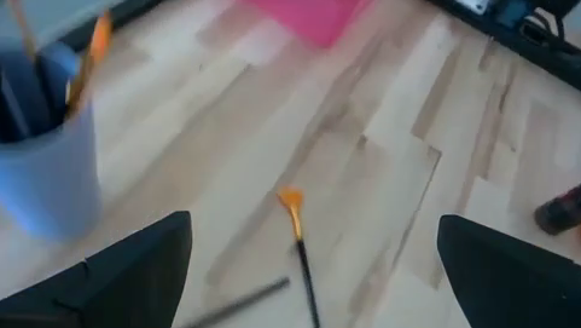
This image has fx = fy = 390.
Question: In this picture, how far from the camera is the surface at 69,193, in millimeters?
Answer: 242 millimeters

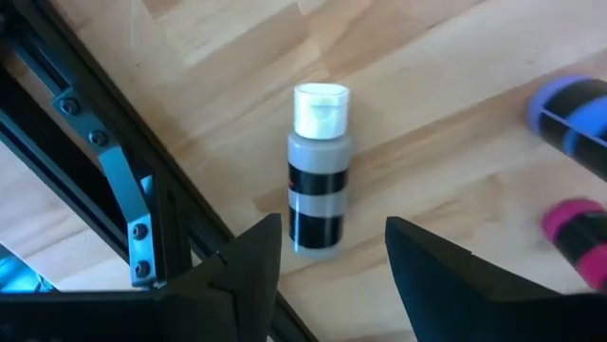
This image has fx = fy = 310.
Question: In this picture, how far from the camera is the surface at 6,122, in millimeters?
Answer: 161 millimeters

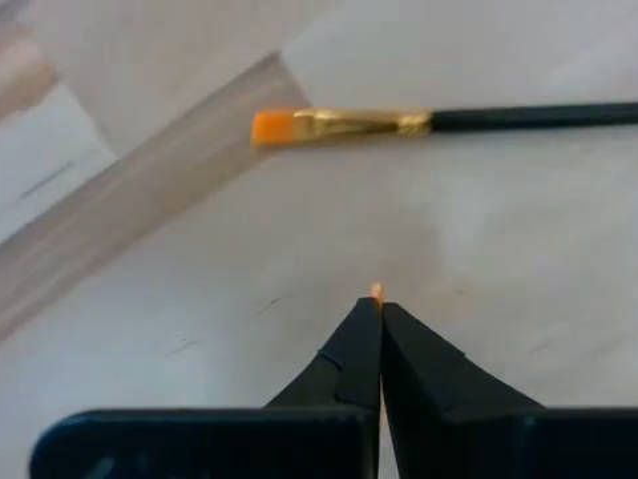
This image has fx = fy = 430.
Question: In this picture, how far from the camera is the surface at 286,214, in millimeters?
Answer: 117 millimeters

